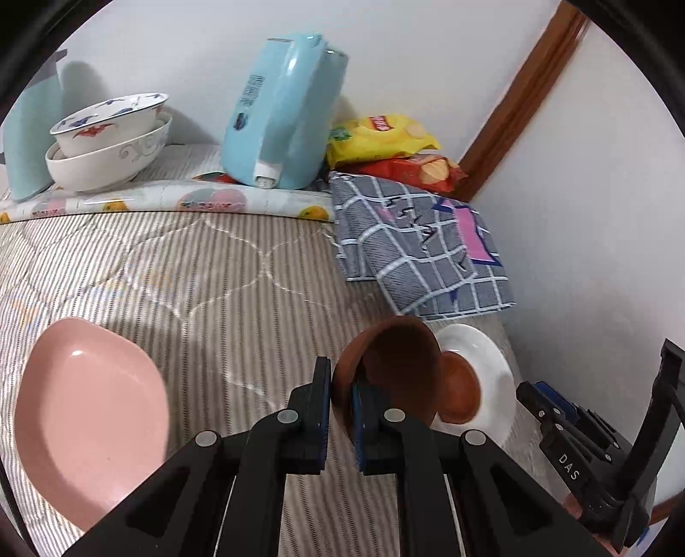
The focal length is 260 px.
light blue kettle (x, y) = <287, 111>
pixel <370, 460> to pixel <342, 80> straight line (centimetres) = 36
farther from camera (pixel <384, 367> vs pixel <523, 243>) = pixel <523, 243>
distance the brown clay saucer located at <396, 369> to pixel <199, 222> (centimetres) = 25
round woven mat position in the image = not in view
